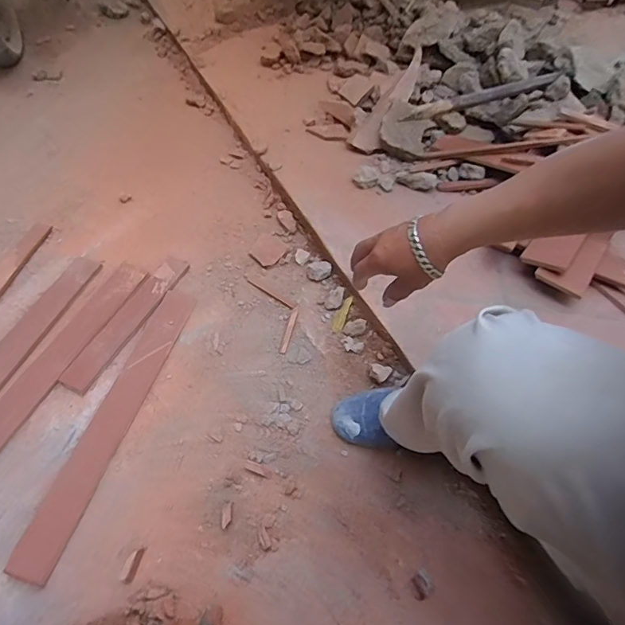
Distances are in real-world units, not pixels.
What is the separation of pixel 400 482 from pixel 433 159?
779mm

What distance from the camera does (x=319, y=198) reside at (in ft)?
3.343

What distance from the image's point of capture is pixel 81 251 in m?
0.914

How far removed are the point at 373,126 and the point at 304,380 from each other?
2.243 feet

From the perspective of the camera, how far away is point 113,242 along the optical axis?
3.062ft

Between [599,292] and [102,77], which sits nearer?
[599,292]

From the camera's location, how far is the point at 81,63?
54.12 inches

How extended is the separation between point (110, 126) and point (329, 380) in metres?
0.931

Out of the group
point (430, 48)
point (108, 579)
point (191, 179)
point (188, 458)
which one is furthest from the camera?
point (430, 48)

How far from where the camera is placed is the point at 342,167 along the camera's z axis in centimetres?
110.2

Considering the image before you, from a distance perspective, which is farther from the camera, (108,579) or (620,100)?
(620,100)

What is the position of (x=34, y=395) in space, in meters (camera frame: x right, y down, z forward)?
(-0.459, 0.136, 0.708)

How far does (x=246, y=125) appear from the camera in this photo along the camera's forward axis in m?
1.182

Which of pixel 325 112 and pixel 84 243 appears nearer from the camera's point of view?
pixel 84 243

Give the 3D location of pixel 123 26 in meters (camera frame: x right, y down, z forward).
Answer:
(-0.684, -1.032, 1.566)

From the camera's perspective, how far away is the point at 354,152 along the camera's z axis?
3.736ft

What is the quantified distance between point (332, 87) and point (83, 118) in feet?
2.310

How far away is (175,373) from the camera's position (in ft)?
2.522

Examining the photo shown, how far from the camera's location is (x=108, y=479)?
2.105ft

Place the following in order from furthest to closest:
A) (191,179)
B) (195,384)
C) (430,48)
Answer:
(430,48)
(191,179)
(195,384)

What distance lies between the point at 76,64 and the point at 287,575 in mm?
1541

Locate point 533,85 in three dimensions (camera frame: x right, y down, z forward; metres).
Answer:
(0.525, -0.544, 1.098)

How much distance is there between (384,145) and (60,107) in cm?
90.6
